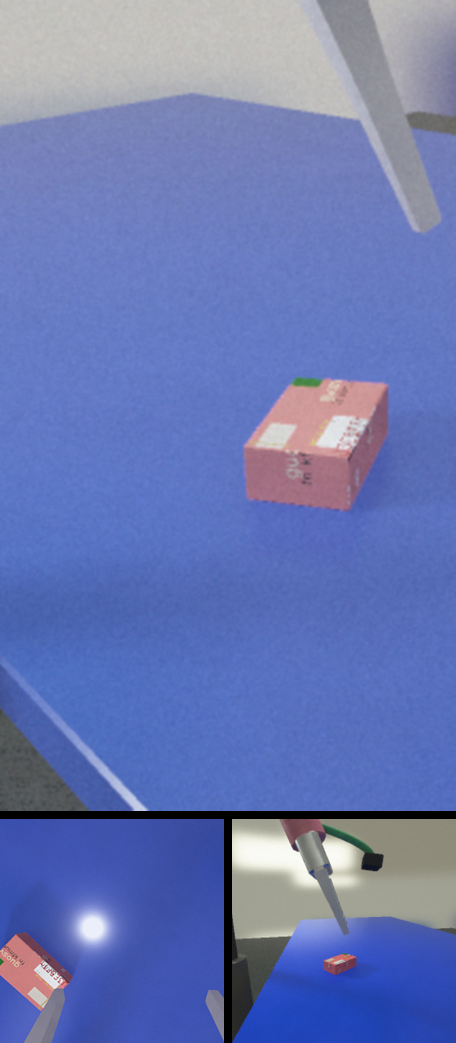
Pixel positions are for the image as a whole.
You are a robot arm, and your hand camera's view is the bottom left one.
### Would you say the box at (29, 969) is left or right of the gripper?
Easy: left.

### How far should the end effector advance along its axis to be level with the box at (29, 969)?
9 cm.

